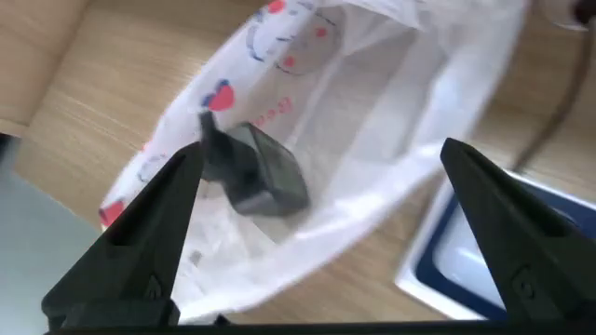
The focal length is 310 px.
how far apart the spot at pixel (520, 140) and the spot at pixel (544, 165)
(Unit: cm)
about 2.6 cm
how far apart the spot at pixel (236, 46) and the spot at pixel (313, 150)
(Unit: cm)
about 11.4 cm
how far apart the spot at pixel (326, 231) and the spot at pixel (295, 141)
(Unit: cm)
about 10.4 cm
